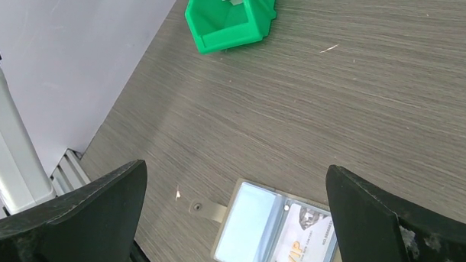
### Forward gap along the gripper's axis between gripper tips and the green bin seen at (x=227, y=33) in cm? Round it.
Looks like 34 cm.

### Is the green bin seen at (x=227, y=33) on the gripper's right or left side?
Left, that's it.

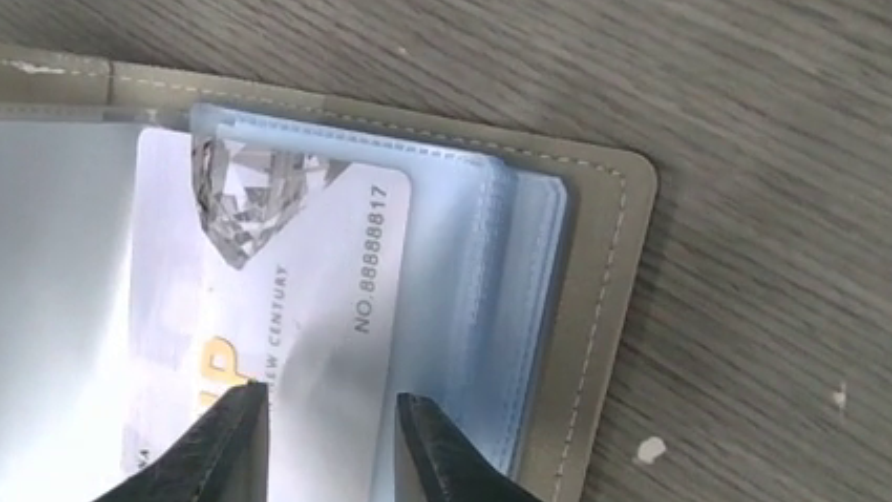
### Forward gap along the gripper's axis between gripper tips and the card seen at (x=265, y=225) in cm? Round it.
Looks like 3 cm.

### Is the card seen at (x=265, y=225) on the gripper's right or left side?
Left, that's it.

